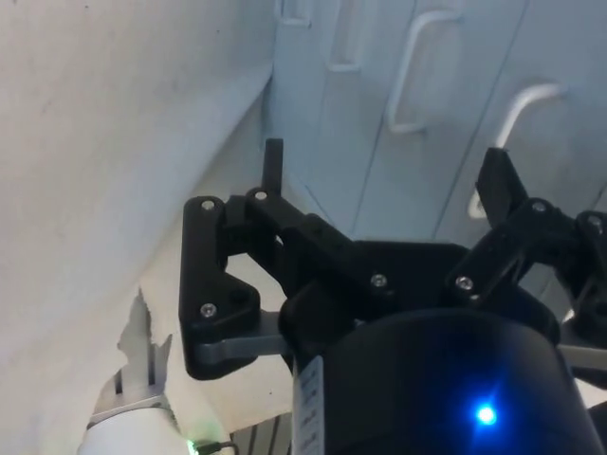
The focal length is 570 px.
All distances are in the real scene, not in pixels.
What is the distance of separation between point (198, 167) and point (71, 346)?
9.93 inches

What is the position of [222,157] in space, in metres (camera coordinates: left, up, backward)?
(0.078, 0.075, -0.543)

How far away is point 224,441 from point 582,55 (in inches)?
28.67

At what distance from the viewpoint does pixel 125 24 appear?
43.4 cm

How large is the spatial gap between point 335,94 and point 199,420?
1.661 feet

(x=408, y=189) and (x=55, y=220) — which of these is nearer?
(x=408, y=189)

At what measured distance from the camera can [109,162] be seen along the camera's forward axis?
1.639 feet

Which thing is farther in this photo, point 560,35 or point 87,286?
point 87,286

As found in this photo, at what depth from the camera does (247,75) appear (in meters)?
0.497

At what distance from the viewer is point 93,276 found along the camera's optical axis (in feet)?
1.854

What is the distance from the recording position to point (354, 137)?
1.310 feet

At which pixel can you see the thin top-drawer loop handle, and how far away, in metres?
(513,111), 0.247 metres

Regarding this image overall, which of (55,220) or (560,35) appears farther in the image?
(55,220)

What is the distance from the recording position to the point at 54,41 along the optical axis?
1.380 feet

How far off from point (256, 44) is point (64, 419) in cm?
48.1

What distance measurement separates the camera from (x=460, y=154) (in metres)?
0.301

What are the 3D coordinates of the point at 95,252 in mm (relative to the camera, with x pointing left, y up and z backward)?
(199, -14, -551)

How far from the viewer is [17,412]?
2.125ft
